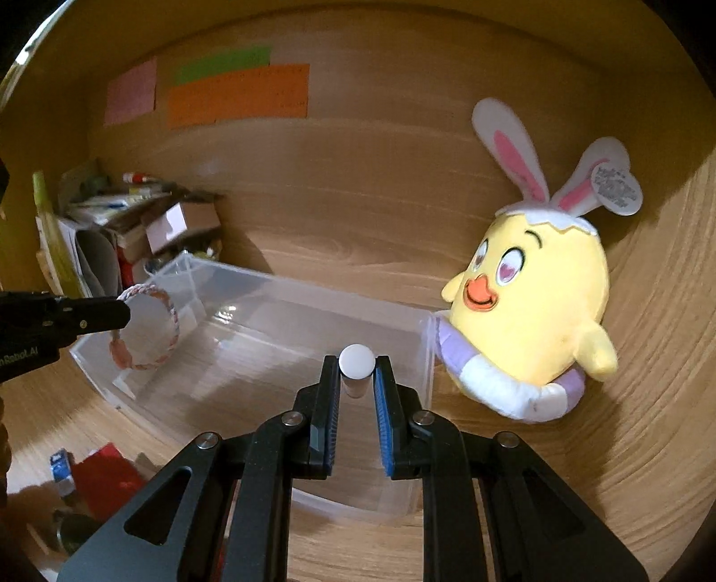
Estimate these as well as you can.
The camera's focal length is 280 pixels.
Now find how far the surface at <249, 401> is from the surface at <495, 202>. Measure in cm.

30.9 centimetres

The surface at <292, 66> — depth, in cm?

21.0 centimetres

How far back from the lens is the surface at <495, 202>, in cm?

25.4 centimetres

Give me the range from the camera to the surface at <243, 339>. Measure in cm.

27.3 centimetres

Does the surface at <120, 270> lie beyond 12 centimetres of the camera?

Yes

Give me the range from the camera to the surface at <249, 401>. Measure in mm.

214 millimetres

